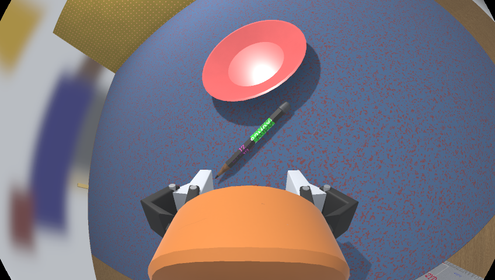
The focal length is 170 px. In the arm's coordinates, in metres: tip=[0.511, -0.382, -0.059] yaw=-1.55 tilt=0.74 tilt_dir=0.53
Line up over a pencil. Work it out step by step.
Pencil: at (255, 137)
Going straight down, the gripper lands at: (264, 185)
Error right in the image ≈ -0.006 m
Error up in the image ≈ 0.049 m
Image right, in the arm's axes = (cos(yaw), sin(yaw)) = (cos(-1.55), sin(-1.55)) = (0.021, -1.000)
Image up, in the arm's axes = (-sin(yaw), cos(yaw)) = (1.000, 0.021)
Move = error right × image right + error up × image up = -0.006 × (0.021, -1.000) + 0.049 × (1.000, 0.021) = (0.049, 0.007) m
Target = tip + move = (0.511, -0.382) + (0.049, 0.007) = (0.560, -0.375) m
Length of the move = √(0.049² + 0.007²) = 0.049 m
Lined up already (within 0.02 m)? 0.049 ≥ 0.02, so no
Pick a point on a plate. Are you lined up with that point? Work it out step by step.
Plate: at (254, 60)
Going straight down, the gripper lands at: (264, 185)
Error right in the image ≈ -0.008 m
Error up in the image ≈ 0.167 m
Image right, in the arm's axes = (cos(yaw), sin(yaw)) = (cos(-1.55), sin(-1.55)) = (0.021, -1.000)
Image up, in the arm's axes = (-sin(yaw), cos(yaw)) = (1.000, 0.021)
Move = error right × image right + error up × image up = -0.008 × (0.021, -1.000) + 0.167 × (1.000, 0.021) = (0.167, 0.012) m
Target = tip + move = (0.511, -0.382) + (0.167, 0.012) = (0.678, -0.370) m
Length of the move = √(0.167² + 0.012²) = 0.167 m
Lined up (within 0.02 m)? 0.167 ≥ 0.02, so no
